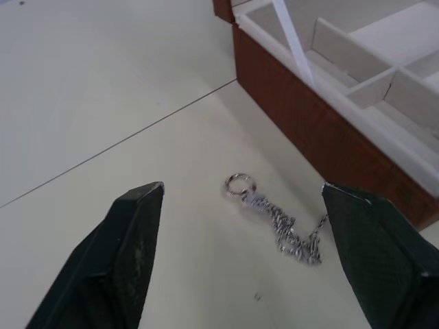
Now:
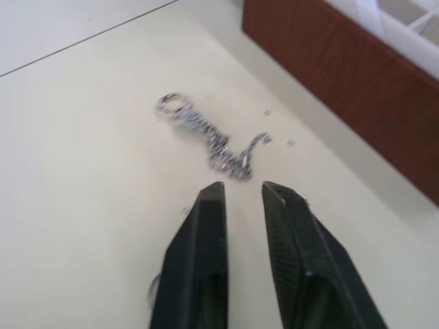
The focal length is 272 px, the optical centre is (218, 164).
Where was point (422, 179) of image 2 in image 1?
out of view
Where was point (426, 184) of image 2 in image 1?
out of view
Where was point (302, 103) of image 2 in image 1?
hidden
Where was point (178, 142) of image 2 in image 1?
[246, 224]
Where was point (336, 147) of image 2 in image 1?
hidden
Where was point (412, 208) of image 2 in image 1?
out of view
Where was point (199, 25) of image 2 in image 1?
[257, 105]
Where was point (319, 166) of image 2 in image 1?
hidden
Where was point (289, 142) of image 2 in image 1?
hidden
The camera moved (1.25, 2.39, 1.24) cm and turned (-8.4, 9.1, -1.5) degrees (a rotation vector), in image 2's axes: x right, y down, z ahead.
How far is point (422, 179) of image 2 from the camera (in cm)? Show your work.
In image 1: out of view, so can't triangulate
Depth ≈ 14.1 cm
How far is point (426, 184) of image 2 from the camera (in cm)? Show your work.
In image 1: out of view, so can't triangulate
Depth ≈ 14.0 cm
